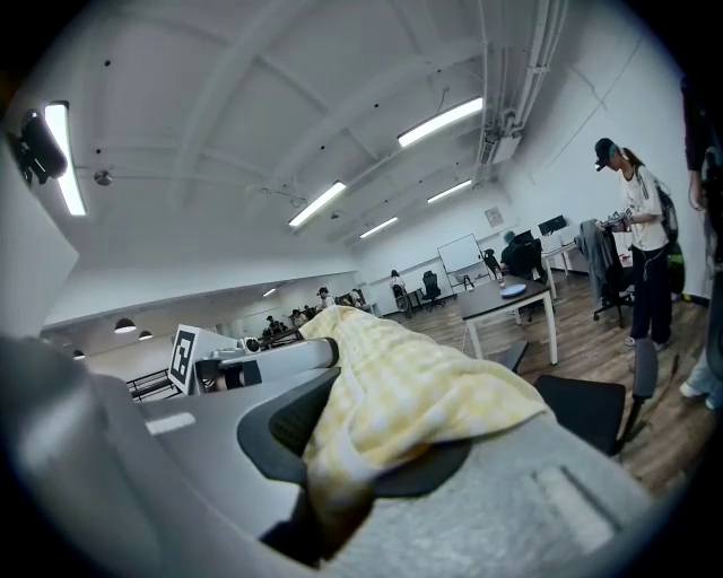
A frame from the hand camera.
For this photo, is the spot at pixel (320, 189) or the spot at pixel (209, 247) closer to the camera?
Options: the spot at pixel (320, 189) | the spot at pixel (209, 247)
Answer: the spot at pixel (209, 247)
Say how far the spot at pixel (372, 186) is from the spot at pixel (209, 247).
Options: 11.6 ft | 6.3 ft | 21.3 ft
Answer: 11.6 ft
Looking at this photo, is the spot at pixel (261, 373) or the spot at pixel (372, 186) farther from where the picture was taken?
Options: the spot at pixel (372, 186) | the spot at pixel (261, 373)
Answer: the spot at pixel (372, 186)
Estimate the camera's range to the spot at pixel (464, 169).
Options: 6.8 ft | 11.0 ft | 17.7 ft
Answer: 11.0 ft
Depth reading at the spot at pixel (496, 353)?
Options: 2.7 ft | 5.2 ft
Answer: 5.2 ft
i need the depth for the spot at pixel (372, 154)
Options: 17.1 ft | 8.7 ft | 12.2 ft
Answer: 8.7 ft
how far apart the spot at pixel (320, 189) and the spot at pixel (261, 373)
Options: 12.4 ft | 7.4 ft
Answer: 12.4 ft
